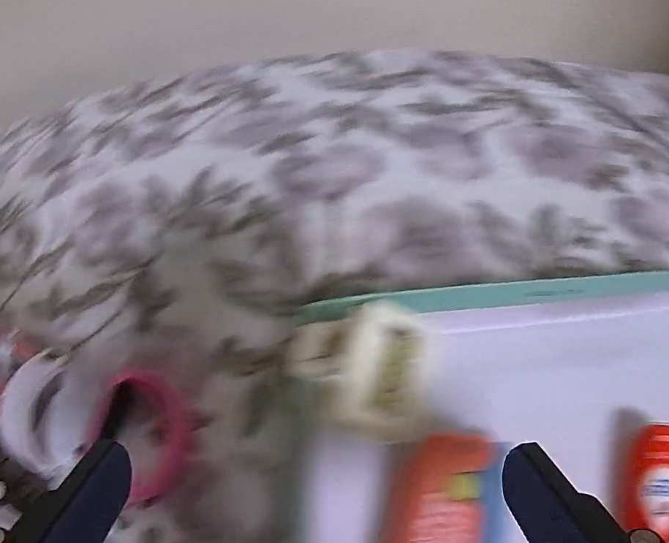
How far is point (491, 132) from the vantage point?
28.0 centimetres

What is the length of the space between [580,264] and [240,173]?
213mm

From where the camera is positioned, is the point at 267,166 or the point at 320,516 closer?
the point at 320,516

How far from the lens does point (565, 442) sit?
6.53 inches

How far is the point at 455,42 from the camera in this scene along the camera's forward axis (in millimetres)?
353

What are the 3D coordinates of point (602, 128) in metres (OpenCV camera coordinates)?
(0.195, -0.108, 0.276)

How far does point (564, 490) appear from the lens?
0.077 m

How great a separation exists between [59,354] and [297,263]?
15.2 centimetres

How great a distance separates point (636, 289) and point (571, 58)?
27.4 centimetres

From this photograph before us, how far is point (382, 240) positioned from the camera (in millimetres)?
241

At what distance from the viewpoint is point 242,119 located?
0.321 m

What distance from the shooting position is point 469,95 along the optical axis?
0.306 m

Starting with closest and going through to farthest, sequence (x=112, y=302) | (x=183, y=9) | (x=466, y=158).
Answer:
1. (x=112, y=302)
2. (x=466, y=158)
3. (x=183, y=9)

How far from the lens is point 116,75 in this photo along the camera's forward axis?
39.5 cm

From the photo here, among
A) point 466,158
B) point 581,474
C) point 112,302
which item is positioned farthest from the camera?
point 466,158

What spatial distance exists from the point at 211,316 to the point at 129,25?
0.320 m

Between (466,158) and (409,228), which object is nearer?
(409,228)

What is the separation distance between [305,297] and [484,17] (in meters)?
0.296

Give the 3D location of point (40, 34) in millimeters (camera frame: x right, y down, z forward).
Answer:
(-303, -260, 353)

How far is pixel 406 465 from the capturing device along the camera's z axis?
0.566 feet

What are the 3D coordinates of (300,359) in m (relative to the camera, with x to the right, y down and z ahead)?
(-0.013, 0.034, 0.171)

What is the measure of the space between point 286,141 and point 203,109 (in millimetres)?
94

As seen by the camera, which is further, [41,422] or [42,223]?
[42,223]
